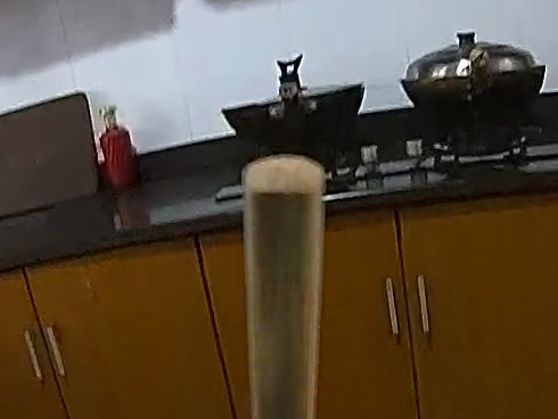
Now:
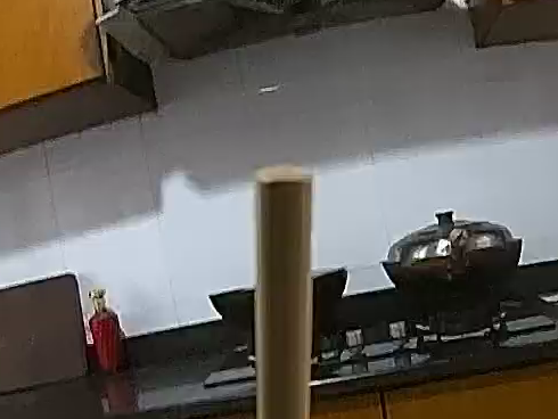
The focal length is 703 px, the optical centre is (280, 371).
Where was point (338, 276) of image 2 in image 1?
[354, 92]
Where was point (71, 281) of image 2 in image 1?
[81, 100]
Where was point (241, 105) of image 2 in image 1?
out of view
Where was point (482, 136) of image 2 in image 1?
out of view
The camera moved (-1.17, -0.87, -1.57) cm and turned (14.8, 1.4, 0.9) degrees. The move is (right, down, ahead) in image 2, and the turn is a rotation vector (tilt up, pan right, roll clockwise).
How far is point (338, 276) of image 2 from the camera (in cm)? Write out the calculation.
Same point in image 1: (354, 92)
Lens distortion: too large to triangulate
Depth by eye ≈ 149.9 cm
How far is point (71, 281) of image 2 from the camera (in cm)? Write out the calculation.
Same point in image 1: (81, 100)
Lens distortion: too large to triangulate
Depth by eye ≈ 186.4 cm
